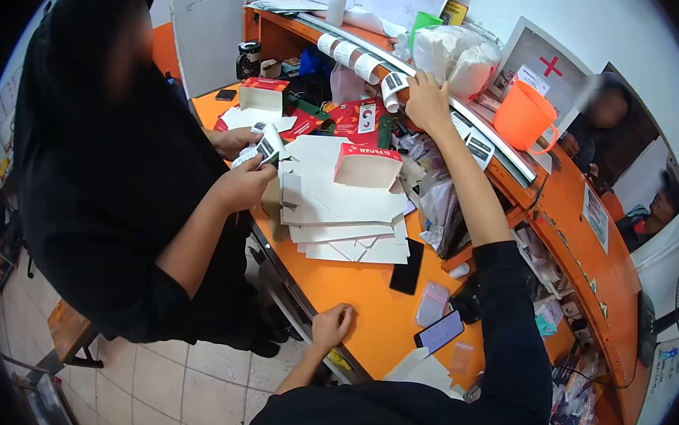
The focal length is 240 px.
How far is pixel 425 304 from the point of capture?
0.613m

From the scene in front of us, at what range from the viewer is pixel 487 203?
30.1 cm

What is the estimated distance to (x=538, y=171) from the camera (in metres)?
0.399

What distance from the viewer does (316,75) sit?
3.398ft

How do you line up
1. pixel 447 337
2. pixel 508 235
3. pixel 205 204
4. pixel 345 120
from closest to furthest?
pixel 508 235, pixel 205 204, pixel 447 337, pixel 345 120

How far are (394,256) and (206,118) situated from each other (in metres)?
0.931

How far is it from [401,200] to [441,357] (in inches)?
19.36

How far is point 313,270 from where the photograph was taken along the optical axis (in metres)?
0.625

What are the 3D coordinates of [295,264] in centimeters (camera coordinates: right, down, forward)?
(-11.6, 13.6, 62.6)

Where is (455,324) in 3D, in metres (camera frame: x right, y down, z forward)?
(0.331, 0.321, 0.586)

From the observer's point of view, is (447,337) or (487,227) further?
(447,337)

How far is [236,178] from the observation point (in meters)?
0.396

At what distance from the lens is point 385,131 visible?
2.661ft

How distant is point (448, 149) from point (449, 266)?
45.5 centimetres

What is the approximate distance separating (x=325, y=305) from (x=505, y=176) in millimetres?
508

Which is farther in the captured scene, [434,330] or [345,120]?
[345,120]

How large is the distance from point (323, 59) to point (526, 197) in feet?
3.537

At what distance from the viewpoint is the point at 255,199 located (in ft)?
1.396

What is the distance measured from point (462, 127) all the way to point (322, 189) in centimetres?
42.0

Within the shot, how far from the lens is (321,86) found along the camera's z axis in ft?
3.358

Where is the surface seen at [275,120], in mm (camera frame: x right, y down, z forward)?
(-238, -338, 831)

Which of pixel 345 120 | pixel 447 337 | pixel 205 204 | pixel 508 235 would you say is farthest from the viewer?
pixel 345 120

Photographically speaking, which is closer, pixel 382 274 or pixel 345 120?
pixel 382 274
